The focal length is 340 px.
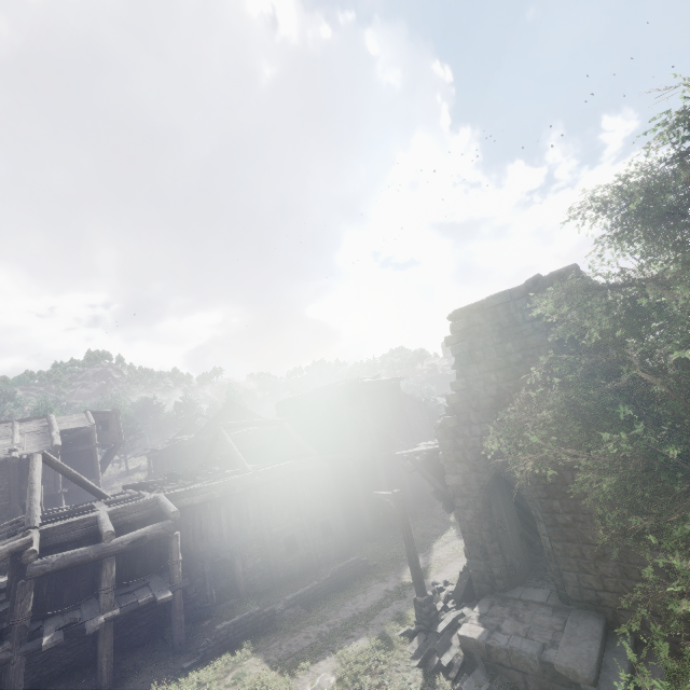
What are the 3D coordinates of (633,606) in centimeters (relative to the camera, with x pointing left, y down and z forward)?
(-778, 706, 931)

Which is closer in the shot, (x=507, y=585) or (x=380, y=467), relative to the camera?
(x=507, y=585)

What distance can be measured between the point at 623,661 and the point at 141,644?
55.0 ft

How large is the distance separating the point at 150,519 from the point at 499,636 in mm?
14491

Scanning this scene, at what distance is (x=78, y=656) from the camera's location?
12992 millimetres

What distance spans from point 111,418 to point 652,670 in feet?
120

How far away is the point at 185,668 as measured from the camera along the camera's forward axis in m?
12.0

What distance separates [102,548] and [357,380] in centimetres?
1772

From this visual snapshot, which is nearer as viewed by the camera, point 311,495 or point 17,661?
point 17,661

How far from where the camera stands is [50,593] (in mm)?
13117

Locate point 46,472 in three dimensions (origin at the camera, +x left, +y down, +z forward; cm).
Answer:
(2070, 887, 2395)

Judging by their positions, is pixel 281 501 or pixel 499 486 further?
pixel 281 501

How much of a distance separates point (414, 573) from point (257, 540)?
9.46 meters

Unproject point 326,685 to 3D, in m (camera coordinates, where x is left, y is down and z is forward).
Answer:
(0.56, 10.08, 10.23)

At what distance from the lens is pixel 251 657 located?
12.0 m

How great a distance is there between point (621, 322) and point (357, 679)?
1220cm

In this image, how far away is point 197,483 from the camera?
1958cm

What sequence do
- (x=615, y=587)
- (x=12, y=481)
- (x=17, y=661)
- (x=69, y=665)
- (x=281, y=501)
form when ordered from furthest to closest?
(x=12, y=481)
(x=281, y=501)
(x=69, y=665)
(x=17, y=661)
(x=615, y=587)

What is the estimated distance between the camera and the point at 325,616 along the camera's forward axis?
1402 centimetres

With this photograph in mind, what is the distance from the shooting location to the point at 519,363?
440 inches

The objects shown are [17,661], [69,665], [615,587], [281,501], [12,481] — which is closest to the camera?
[615,587]

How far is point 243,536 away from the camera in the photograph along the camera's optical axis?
58.2 feet

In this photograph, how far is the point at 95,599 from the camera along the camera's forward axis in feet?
43.5
